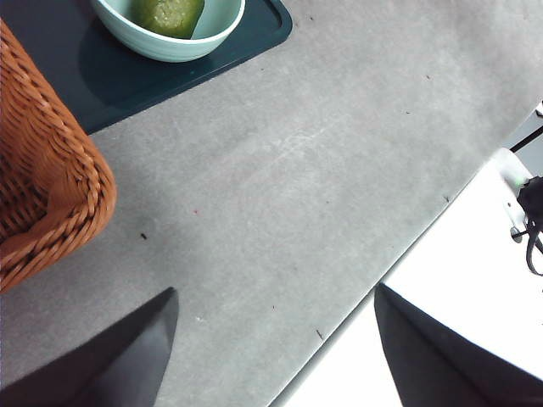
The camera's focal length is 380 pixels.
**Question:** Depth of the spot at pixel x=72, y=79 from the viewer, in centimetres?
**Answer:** Approximately 29.3 cm

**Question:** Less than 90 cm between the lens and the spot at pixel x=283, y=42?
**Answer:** Yep

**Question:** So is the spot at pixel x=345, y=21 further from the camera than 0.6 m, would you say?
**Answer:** Nope

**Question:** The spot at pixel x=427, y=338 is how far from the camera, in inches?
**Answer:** Approximately 3.4 in

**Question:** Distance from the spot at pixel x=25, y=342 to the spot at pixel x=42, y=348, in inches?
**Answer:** Approximately 0.4 in

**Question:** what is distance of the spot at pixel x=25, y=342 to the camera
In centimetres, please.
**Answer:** Approximately 23.3 cm

